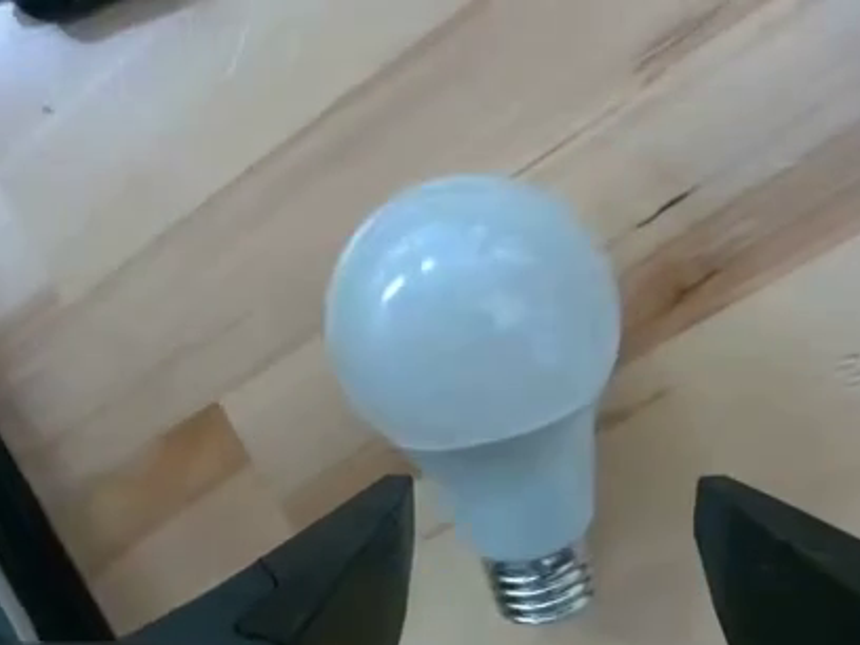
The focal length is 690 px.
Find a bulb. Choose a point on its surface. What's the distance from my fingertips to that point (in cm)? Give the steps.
Where the fingertips would meet: pixel (558, 505), depth ≈ 11.0 cm
Bulb: pixel (473, 302), depth ≈ 11.9 cm
Forward = object depth − fingertip depth = 11.9 − 11.0 = 0.9 cm
Right of the fingertips ≈ -1.4 cm
Down from the fingertips ≈ -3.3 cm
Straight-line distance = √(forward² + right² + down²) = √(0.9² + (-1.4)² + (-3.3)²) = 3.7 cm
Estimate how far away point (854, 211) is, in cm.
14.7
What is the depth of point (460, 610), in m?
0.18
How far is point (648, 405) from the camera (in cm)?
16.2
